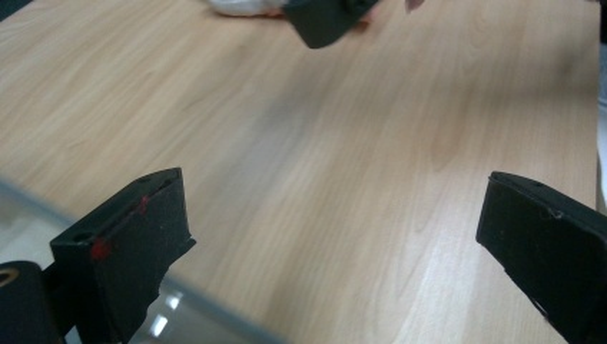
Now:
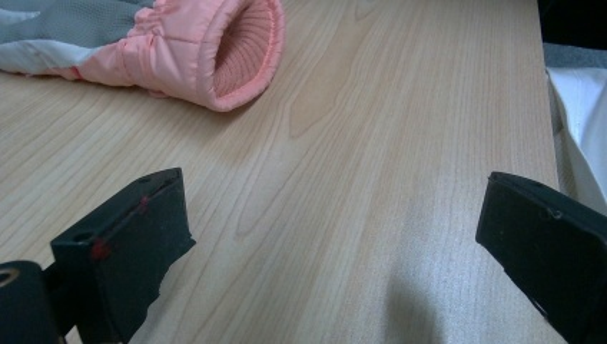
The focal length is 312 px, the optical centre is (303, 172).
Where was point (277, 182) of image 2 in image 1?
[432, 201]
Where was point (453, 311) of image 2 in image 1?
hidden
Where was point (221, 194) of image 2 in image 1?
[401, 206]
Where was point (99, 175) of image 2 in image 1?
[325, 187]
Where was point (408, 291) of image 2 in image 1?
hidden
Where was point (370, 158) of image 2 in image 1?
[484, 190]
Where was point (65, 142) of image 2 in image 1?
[295, 162]
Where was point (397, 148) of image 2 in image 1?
hidden
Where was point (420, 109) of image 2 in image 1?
[513, 157]
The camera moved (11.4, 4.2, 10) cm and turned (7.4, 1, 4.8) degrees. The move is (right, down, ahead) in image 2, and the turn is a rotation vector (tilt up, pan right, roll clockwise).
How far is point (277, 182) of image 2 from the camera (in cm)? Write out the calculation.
In image 1: (432, 201)
Lens distortion: small
Corrected for the turn = (432, 201) rotated by (-7.4, -1, -4.8) degrees = (432, 231)
Shift in x = 432 − 277 = 155 px
Pixels from centre = 432 − 303 = 129 px
Depth = (focal length × move right − pixels from centre × move ahead) / shift = (312 × 11.4 − 129 × 10) / 155 = (3556.8 − 1290) / 155 = 2266.8 / 155 = 14.6 cm
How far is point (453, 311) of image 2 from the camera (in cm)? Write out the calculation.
In image 1: hidden, so can't triangulate
Depth by eye ≈ 11.2 cm
